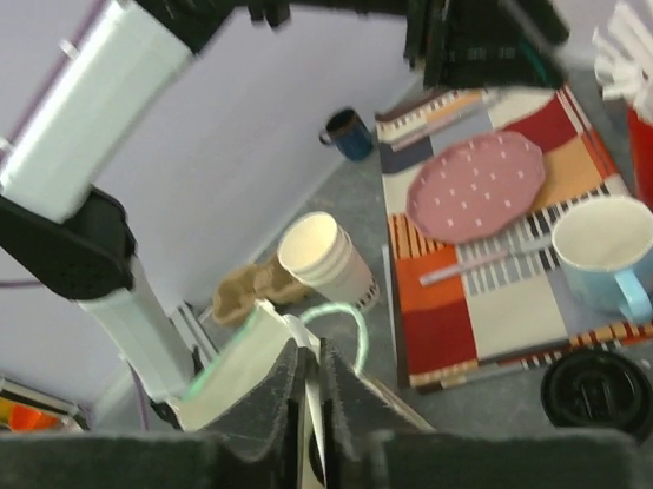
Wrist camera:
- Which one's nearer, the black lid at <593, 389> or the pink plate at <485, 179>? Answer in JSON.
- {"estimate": "black lid"}
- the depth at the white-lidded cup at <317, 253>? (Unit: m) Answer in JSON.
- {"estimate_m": 0.583}
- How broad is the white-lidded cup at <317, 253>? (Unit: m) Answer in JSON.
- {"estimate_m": 0.074}
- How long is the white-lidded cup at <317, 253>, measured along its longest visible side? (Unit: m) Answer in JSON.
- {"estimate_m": 0.160}
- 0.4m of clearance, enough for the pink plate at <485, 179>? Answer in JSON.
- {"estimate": true}
